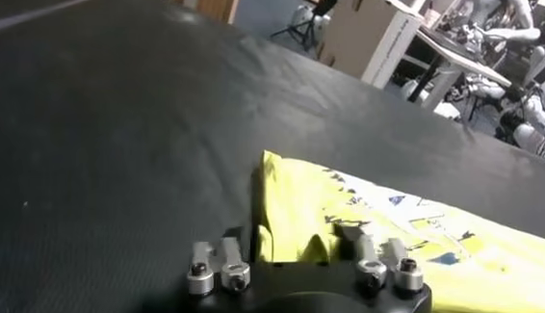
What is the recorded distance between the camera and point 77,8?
40.2cm

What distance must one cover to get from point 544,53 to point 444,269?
2.21m

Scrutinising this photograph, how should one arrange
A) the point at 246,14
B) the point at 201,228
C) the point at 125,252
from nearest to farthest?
the point at 125,252, the point at 201,228, the point at 246,14

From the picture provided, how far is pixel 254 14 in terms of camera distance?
3.58 m

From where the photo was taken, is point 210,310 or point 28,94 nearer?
point 210,310

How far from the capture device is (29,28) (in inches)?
12.86

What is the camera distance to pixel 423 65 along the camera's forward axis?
11.990 feet

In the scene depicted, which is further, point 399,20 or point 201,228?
point 399,20

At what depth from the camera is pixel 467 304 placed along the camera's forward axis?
217 millimetres

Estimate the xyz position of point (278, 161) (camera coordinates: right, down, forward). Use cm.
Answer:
(0.6, 0.4, 29.1)

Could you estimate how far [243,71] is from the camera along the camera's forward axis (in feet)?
1.45

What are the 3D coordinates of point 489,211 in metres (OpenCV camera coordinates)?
(0.283, 0.071, 0.402)

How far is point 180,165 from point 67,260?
10.7cm

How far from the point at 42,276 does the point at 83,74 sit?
20.6cm

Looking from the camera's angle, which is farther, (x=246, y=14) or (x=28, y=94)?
(x=246, y=14)

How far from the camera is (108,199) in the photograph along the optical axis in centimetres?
20.8

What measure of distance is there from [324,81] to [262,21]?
127.49 inches

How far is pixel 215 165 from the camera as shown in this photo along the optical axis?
0.27m

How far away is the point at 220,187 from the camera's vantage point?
0.841 feet

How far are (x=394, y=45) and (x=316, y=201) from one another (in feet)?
3.48

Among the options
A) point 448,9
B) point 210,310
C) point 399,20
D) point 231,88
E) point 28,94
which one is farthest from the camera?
point 448,9

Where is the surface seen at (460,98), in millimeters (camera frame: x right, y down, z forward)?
(1238, -379, 2047)

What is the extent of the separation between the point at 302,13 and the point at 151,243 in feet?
12.29
